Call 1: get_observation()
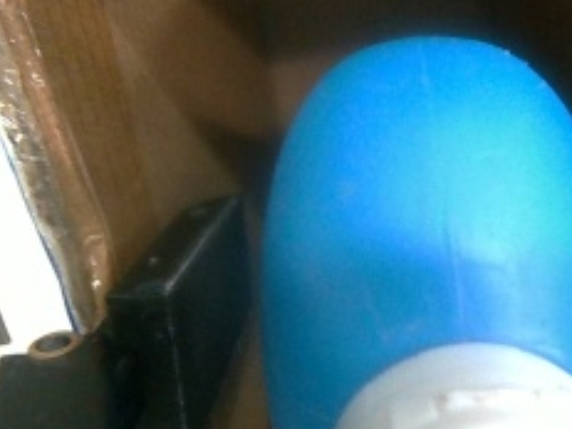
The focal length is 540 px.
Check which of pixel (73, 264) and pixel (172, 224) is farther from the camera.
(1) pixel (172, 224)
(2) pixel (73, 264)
1
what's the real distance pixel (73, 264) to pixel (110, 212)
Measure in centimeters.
0.8 centimeters.
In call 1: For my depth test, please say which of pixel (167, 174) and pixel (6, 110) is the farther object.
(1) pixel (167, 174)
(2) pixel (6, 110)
1
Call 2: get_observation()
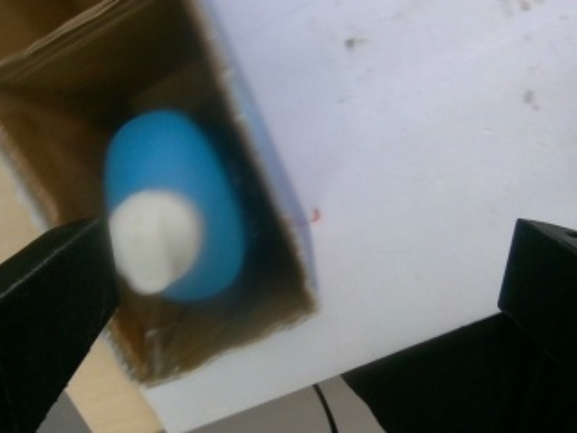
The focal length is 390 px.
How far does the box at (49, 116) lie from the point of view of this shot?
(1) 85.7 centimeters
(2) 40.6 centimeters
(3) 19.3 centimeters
3
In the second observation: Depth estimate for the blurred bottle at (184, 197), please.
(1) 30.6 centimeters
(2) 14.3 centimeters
2
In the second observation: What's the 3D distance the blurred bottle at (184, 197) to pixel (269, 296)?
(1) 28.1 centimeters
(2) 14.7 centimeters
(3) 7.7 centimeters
3
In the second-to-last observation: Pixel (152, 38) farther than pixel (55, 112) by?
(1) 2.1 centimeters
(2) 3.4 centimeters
2
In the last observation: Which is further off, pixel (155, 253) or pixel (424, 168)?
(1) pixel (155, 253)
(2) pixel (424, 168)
2
